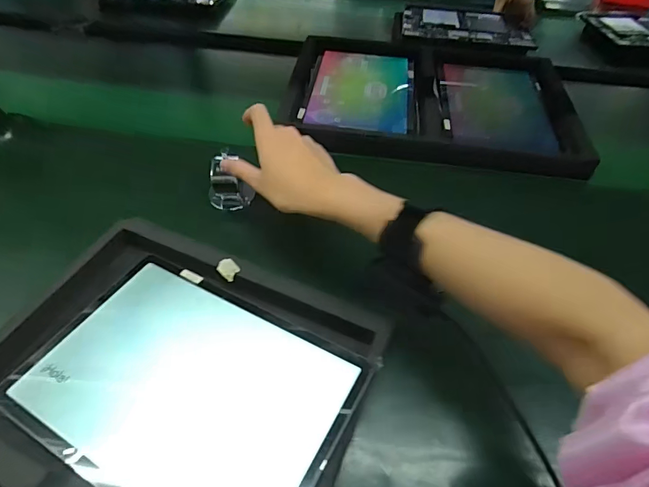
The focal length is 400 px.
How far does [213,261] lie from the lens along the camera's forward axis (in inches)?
15.18

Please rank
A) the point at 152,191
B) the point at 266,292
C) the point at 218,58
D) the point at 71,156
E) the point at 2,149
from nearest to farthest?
the point at 266,292 → the point at 2,149 → the point at 71,156 → the point at 152,191 → the point at 218,58

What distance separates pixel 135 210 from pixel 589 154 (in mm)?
733

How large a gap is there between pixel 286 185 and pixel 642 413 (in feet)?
0.966

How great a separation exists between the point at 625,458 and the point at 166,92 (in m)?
1.377

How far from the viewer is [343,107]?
0.612 meters

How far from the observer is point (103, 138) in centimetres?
69.4

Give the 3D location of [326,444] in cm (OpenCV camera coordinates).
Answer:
(0.2, 14.1, 28.2)

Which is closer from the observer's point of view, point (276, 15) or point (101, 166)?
point (101, 166)

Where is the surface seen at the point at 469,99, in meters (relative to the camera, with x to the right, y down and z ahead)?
(0.245, -0.242, 0.659)

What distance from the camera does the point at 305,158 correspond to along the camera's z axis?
1.207 feet

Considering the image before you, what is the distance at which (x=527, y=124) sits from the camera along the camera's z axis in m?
0.600

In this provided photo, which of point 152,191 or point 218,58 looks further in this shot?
point 218,58

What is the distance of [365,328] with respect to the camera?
0.349m

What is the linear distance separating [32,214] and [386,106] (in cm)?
56.0

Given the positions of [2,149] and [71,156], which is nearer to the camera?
[2,149]

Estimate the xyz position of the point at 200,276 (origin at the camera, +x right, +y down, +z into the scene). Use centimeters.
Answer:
(-11.9, 3.2, 39.2)

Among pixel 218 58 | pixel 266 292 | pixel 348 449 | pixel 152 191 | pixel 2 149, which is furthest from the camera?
pixel 218 58

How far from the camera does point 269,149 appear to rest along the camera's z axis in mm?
376

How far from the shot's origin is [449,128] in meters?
0.583

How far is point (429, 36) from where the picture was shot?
31.77 inches

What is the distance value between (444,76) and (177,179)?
523 millimetres

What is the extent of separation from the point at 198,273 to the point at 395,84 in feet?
1.537
